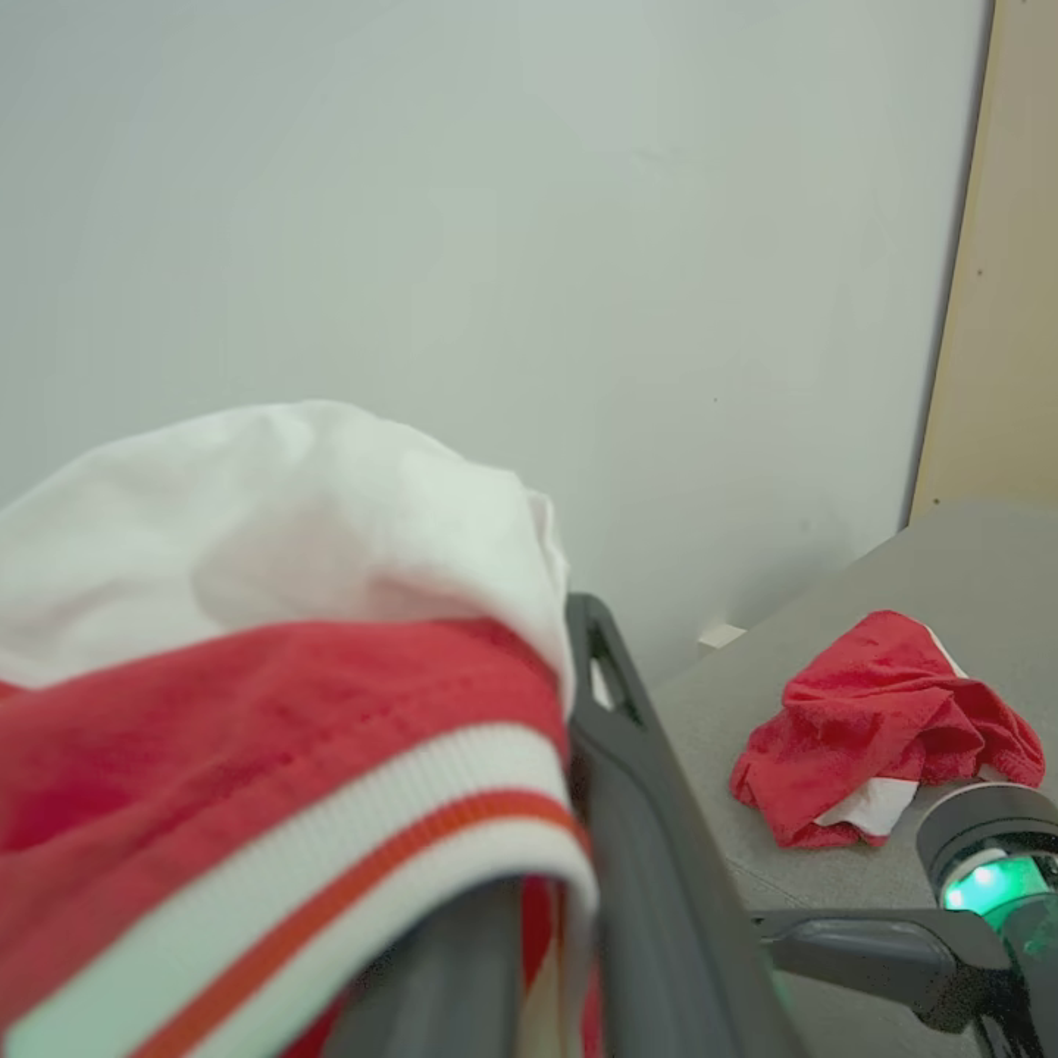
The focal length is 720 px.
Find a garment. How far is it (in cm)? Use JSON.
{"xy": [886, 725], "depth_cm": 47.8}
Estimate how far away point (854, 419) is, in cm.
134.7
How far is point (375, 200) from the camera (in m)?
0.598
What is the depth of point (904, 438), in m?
1.539
